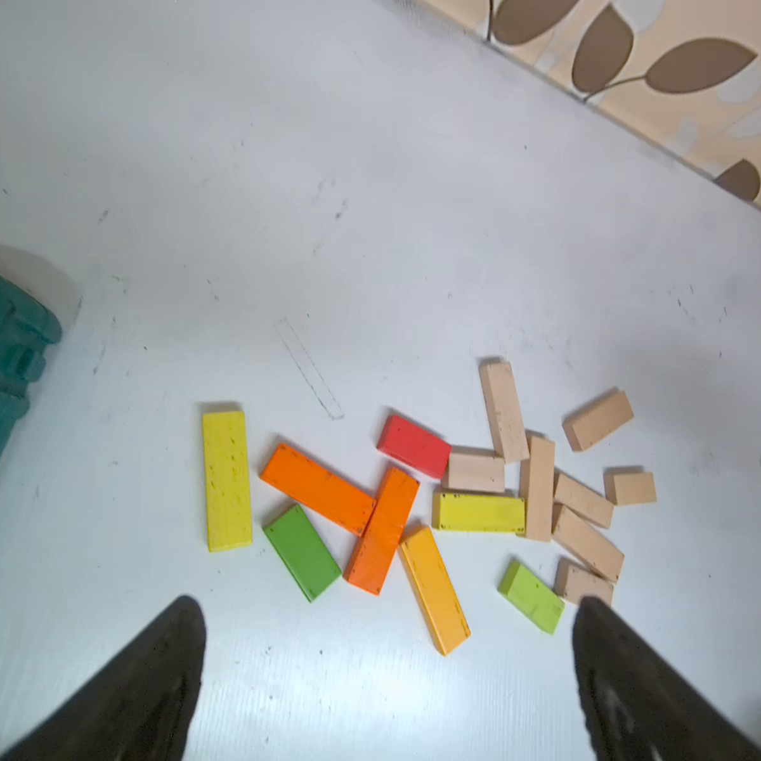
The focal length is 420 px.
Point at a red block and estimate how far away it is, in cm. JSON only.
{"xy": [411, 445], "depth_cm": 35.5}
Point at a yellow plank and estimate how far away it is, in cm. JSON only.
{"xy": [224, 439], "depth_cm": 30.3}
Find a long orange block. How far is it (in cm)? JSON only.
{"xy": [373, 556], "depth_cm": 32.6}
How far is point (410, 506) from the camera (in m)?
0.345
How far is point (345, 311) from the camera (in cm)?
36.8
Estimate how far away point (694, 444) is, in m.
0.516
